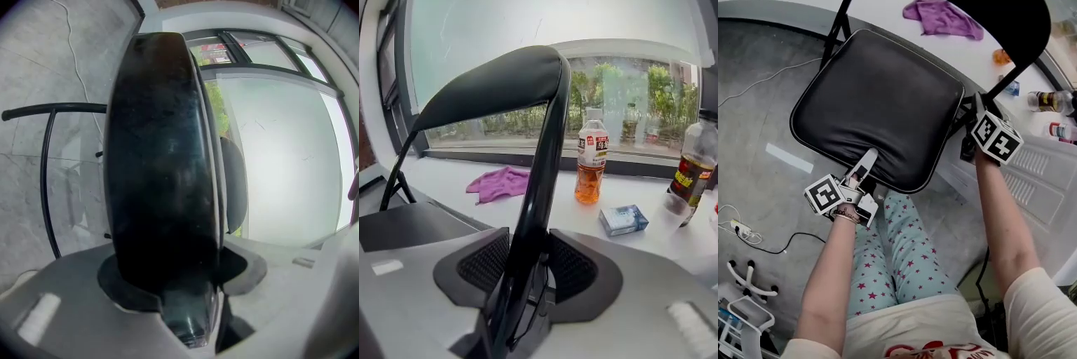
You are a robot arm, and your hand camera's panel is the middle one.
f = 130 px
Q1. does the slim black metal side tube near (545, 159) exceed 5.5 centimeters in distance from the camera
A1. Yes

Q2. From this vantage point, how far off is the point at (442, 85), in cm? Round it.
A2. 48

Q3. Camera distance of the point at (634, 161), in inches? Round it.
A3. 14

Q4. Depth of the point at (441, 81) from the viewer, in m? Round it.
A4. 0.47

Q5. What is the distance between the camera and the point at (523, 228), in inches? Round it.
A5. 4

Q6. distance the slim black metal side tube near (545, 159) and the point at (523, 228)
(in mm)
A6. 57

